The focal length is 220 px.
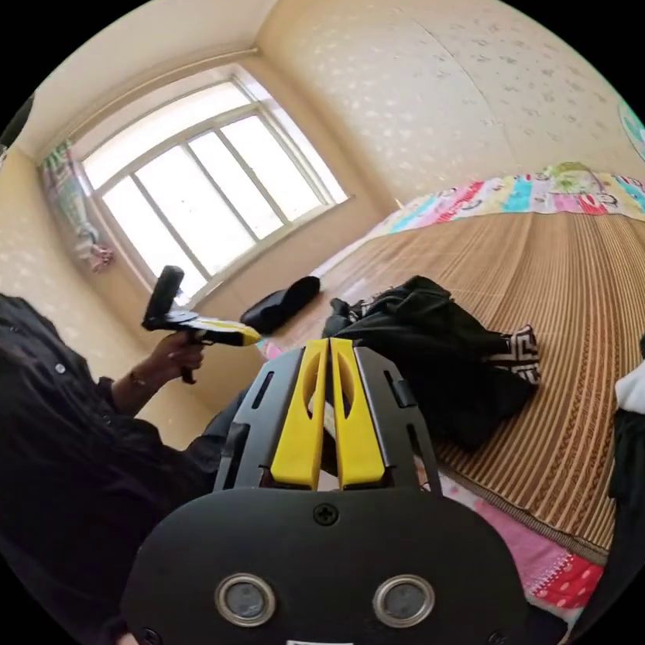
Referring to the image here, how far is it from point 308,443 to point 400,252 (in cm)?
86.2

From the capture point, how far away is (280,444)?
63 mm

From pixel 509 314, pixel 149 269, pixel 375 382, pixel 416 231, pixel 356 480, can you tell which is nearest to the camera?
pixel 356 480

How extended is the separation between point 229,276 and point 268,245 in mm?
391

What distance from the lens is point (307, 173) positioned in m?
1.843

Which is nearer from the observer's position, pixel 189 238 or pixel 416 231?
pixel 416 231

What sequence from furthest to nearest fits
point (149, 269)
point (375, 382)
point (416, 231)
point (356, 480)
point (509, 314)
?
point (149, 269) → point (416, 231) → point (509, 314) → point (375, 382) → point (356, 480)

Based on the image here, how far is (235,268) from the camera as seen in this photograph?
62.62 inches

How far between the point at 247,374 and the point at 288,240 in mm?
1132

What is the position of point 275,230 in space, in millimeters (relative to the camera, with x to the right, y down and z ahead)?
(-407, -801, 1786)

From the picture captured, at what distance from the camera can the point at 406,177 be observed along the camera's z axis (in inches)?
60.19

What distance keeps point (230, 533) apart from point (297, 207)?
214.7cm

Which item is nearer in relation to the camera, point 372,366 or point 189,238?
point 372,366

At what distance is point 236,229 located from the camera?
1.659 m

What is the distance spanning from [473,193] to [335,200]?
1270 millimetres

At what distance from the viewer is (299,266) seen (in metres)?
1.740

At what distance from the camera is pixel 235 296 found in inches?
62.64

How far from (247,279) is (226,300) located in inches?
9.03

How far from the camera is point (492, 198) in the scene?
29.96 inches

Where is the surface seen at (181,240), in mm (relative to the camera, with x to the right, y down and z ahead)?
(-1117, -680, 1479)

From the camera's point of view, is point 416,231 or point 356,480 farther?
point 416,231

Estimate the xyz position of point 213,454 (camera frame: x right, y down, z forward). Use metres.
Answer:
(-0.248, 0.287, 0.391)

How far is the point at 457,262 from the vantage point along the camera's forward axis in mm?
509
